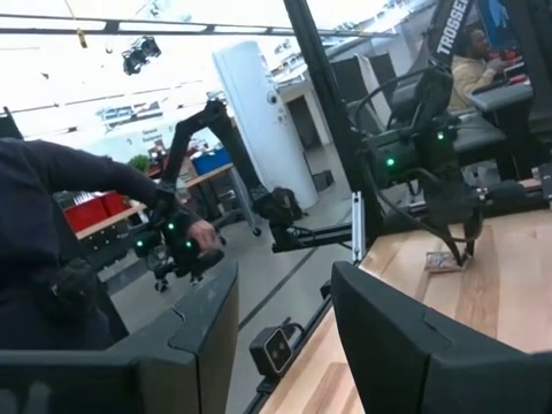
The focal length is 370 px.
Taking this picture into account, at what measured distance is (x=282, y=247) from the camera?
3.128 feet

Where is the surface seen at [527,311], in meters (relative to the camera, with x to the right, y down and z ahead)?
(0.278, 0.116, 0.433)

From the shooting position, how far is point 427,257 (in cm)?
64.2

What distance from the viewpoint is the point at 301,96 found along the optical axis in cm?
456.1

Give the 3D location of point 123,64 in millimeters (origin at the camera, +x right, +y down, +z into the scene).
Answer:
(-1828, -1702, 4353)

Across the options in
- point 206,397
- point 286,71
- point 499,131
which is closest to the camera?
point 206,397

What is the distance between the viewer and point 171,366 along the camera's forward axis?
47 mm

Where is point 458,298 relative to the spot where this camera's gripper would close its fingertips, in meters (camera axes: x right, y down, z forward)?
(0.233, 0.100, 0.392)

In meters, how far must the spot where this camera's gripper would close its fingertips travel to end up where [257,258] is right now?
3.735

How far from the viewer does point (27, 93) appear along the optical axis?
369.4 cm

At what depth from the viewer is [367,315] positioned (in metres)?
0.082

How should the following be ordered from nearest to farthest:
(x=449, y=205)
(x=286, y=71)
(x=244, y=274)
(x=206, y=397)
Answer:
(x=206, y=397), (x=449, y=205), (x=244, y=274), (x=286, y=71)

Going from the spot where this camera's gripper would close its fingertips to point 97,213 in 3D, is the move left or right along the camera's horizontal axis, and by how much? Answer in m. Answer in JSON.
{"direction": "left", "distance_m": 1.428}

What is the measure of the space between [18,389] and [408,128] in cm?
55.1

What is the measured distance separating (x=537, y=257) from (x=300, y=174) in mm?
3856

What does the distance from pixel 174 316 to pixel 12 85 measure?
15.100 ft

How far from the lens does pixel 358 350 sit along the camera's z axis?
0.088 meters

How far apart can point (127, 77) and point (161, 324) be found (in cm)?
493.6

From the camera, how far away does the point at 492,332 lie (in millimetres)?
417

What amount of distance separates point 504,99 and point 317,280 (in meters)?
1.981

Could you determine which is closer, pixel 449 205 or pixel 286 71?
pixel 449 205

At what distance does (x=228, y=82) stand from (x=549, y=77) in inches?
149.96

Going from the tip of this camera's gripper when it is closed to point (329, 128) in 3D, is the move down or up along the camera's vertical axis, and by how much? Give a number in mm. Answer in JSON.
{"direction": "up", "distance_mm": 180}

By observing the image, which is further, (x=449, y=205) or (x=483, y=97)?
(x=483, y=97)

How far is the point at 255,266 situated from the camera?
3.570 meters

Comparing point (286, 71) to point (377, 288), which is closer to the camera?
point (377, 288)

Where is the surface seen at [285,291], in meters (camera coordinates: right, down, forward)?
(0.067, 0.626, 2.783)
